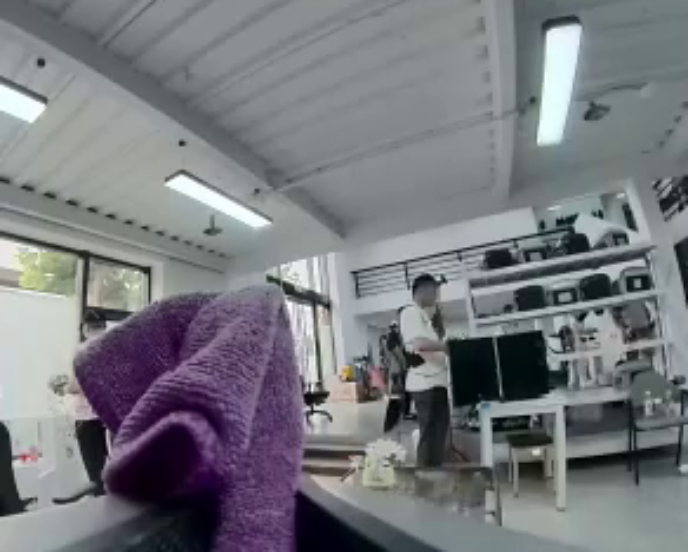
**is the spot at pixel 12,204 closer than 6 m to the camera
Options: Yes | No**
Yes

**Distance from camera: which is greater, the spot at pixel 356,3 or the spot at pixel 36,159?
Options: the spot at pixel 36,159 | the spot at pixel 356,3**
the spot at pixel 36,159

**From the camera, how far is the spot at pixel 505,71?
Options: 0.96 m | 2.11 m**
2.11 m

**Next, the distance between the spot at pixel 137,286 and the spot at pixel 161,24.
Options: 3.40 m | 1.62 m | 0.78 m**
3.40 m

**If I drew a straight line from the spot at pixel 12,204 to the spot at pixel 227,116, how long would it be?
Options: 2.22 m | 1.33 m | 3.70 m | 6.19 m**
2.22 m

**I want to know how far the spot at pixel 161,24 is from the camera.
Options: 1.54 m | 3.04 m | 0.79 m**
1.54 m

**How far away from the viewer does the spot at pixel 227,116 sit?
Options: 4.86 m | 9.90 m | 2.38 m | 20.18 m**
2.38 m

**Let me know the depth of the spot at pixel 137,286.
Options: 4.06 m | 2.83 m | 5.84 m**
4.06 m

